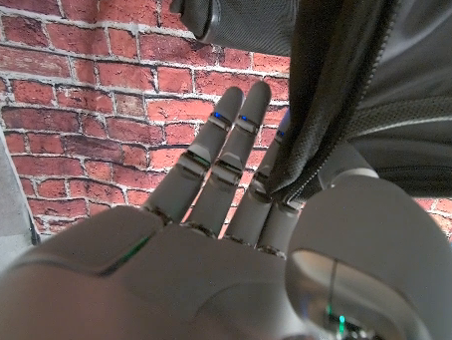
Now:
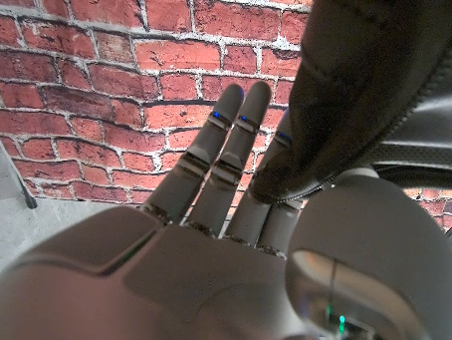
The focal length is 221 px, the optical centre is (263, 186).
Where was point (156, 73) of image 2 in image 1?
[162, 123]
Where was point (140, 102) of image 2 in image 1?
[147, 146]
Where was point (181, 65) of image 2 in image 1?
[183, 117]
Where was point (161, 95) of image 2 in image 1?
[165, 140]
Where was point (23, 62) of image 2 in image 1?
[53, 117]
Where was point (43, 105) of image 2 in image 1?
[63, 151]
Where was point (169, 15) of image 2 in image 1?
[175, 81]
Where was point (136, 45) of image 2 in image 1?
[148, 103]
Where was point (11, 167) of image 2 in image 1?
[24, 205]
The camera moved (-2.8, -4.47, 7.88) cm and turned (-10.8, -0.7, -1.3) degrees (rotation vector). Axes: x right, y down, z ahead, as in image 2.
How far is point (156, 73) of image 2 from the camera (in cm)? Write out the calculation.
In image 1: (162, 123)
Lens distortion: small, but non-square pixels can throw off triangulation
Depth by eye ≈ 52.3 cm
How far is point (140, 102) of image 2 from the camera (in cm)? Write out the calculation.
In image 1: (147, 146)
Lens distortion: small, but non-square pixels can throw off triangulation
Depth by eye ≈ 55.7 cm
